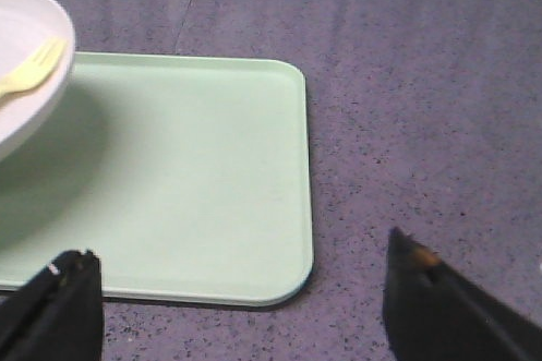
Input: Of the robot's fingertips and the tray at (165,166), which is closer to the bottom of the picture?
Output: the robot's fingertips
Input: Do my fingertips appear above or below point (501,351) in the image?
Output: above
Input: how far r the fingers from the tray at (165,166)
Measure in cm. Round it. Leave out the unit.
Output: 29
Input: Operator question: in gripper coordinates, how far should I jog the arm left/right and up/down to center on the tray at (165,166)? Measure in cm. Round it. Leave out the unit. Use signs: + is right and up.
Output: -5, -9
